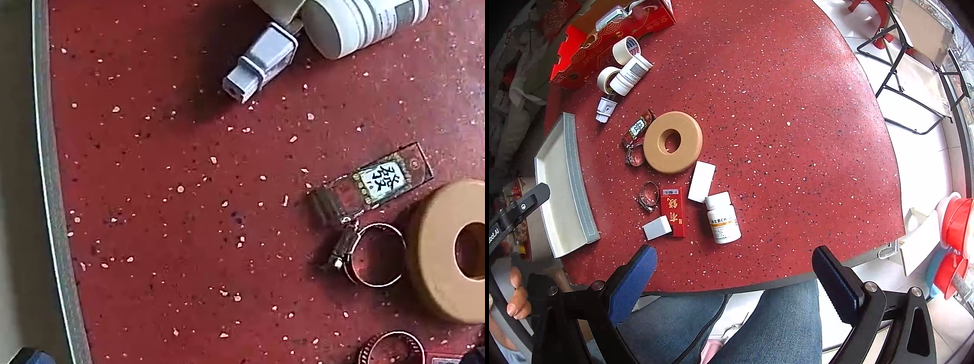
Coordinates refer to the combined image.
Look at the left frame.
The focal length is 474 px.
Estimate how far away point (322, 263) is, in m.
0.210
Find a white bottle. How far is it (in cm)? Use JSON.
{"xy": [366, 11], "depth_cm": 19.4}
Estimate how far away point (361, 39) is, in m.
0.198
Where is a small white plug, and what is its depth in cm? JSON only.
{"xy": [258, 61], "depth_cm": 19.8}
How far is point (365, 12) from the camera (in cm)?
19.4
